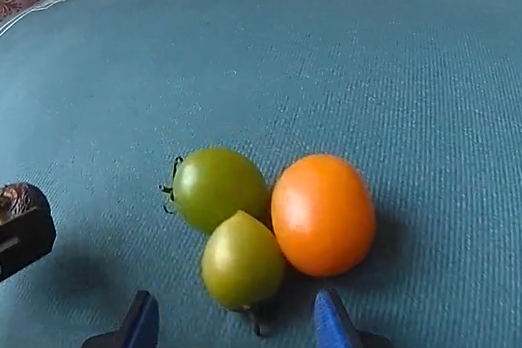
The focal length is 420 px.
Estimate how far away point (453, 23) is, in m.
0.232
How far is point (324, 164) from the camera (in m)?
0.135
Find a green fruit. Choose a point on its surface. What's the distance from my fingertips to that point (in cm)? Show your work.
Where the fingertips would meet: at (239, 308), depth ≈ 12.9 cm
Green fruit: at (242, 267), depth ≈ 13.0 cm
Forward = object depth - fingertip depth = 13.0 - 12.9 = 0.1 cm
Right of the fingertips ≈ 0.1 cm
Down from the fingertips ≈ -1.3 cm
Distance = √(forward² + right² + down²) = √(0.1² + 0.1² + (-1.3)²) = 1.3 cm
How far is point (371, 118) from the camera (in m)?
0.191
